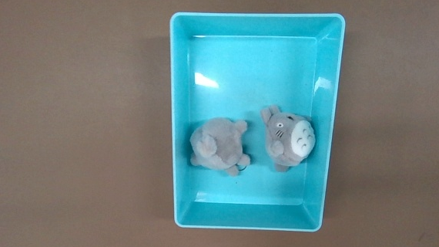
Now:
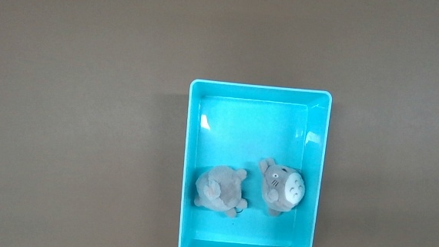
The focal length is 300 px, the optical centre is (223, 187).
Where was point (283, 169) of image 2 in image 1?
[289, 117]
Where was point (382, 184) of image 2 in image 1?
[407, 128]
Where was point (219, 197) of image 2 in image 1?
[216, 154]
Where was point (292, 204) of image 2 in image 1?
[300, 157]
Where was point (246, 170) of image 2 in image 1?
[247, 121]
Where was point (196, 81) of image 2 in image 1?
[178, 15]
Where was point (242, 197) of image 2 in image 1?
[244, 153]
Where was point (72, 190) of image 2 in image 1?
[59, 156]
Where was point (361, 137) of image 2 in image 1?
[383, 73]
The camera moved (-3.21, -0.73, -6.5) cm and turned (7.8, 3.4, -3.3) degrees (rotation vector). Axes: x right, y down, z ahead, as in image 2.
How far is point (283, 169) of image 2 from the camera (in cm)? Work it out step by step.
In image 1: (289, 117)
Lens distortion: small
Corrected for the turn = (289, 117) rotated by (-7.8, -3.4, 3.3) degrees = (272, 163)
Disparity in x = 272 - 283 = -11 px
Pixels from centre = 272 - 223 = 49 px
Depth = (focal length * move right - pixels from centre * move ahead) / disparity = (300 * (-3.21) - 49 * (-6.5)) / (-11) = (-963 - (-318.5)) / (-11) = -644.5 / (-11) = 58.6 cm
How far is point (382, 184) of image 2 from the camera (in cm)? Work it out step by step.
In image 1: (407, 128)
Lens distortion: small
Corrected for the turn = (407, 128) rotated by (-7.8, -3.4, 3.3) degrees = (383, 180)
Disparity in y = 180 - 184 = -4 px, too small to triangulate
Estimated depth: about 63.0 cm
